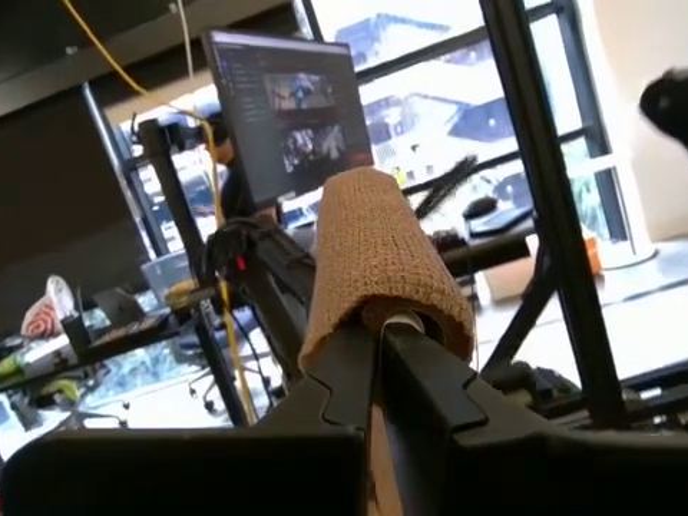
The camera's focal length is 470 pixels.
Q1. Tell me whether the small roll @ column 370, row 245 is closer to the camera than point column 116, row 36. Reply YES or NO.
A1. YES

